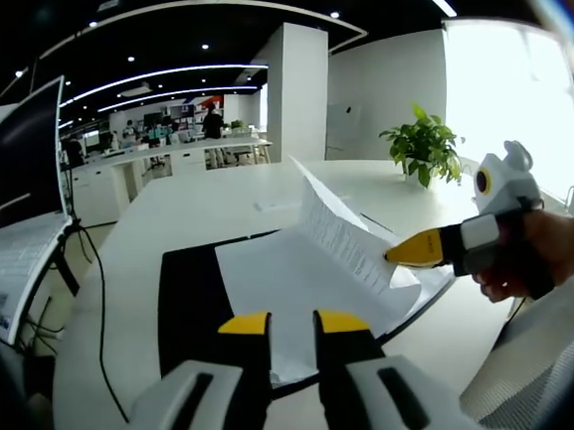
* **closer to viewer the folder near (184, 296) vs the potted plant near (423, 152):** the folder
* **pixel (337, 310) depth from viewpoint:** 0.25 meters
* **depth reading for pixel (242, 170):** 1.02 meters
